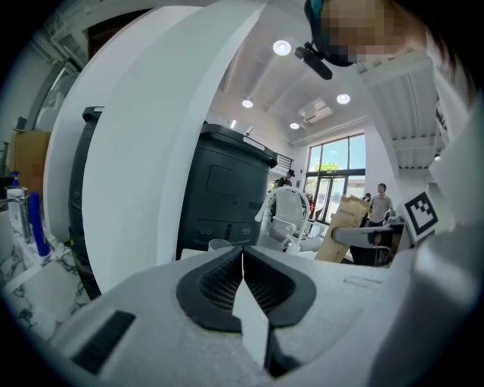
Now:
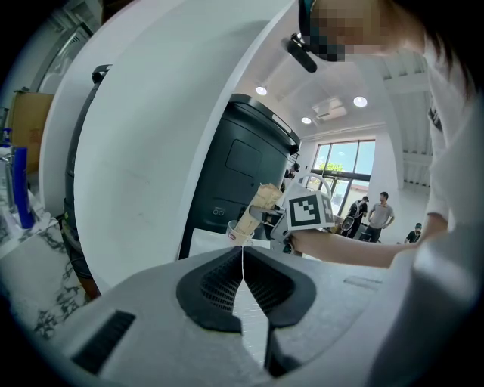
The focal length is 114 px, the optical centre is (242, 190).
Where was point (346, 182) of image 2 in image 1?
[343, 179]
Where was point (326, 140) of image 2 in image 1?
[317, 142]
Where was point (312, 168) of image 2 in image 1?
[307, 171]
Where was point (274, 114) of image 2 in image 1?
[244, 136]
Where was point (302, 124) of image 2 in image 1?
[291, 130]
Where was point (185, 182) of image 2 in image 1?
[158, 220]
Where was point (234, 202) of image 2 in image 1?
[220, 221]
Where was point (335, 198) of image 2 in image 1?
[334, 197]
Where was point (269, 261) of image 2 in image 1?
on the gripper
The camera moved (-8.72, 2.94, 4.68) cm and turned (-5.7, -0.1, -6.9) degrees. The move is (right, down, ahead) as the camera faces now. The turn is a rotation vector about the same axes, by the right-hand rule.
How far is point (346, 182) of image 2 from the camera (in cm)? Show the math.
Match in image 1: (343, 179)
Lens distortion: too large to triangulate
Depth by eye: about 420.7 cm
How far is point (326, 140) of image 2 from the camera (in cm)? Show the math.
Match in image 1: (317, 142)
Lens distortion: too large to triangulate
Depth by eye: about 521.1 cm
